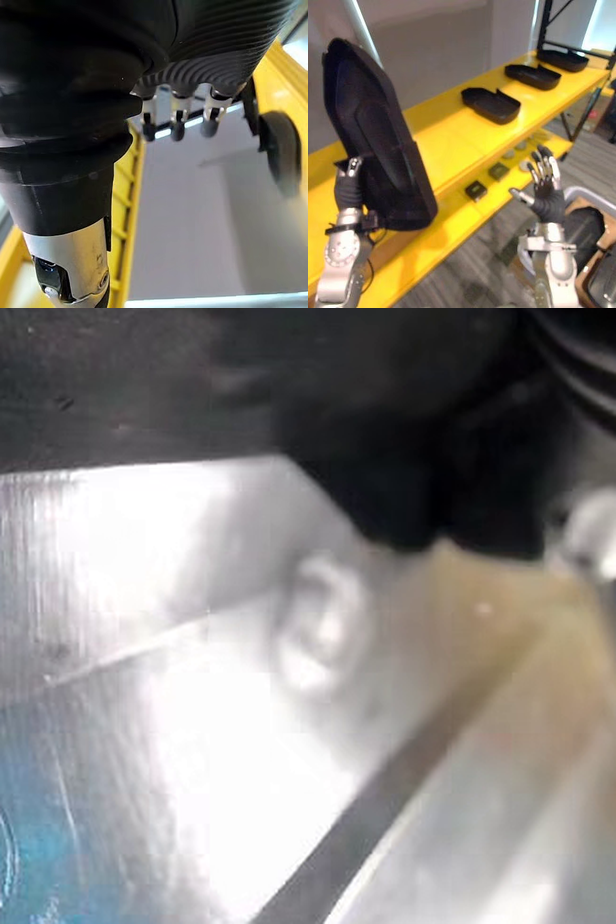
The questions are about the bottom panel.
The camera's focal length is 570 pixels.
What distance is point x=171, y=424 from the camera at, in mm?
65 mm
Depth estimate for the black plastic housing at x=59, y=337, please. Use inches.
1.8 in
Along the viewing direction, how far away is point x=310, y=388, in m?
0.070 m
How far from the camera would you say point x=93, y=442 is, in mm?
62 mm
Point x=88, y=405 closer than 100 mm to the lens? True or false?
true
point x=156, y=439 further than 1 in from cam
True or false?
true
